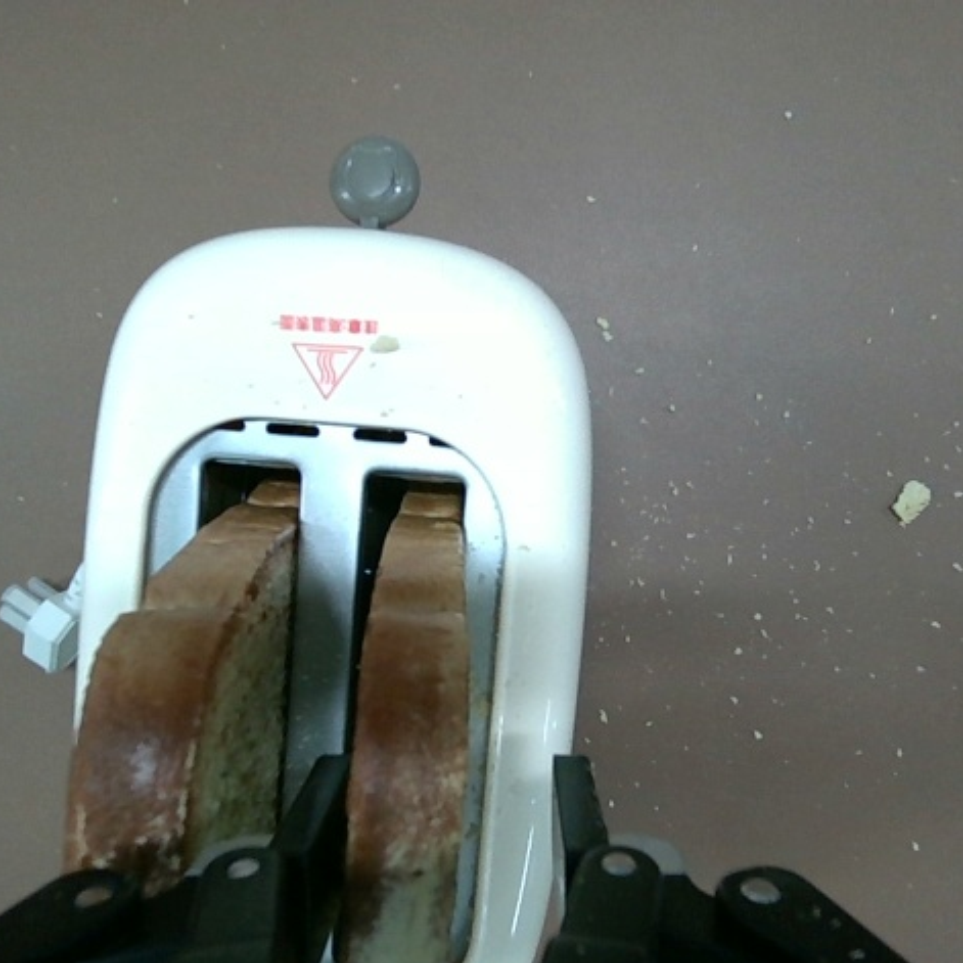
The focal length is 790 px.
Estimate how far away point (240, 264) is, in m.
0.196
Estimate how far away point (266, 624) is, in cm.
17.7
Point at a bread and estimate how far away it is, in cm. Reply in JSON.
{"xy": [409, 720], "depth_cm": 12.6}
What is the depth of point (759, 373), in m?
0.352
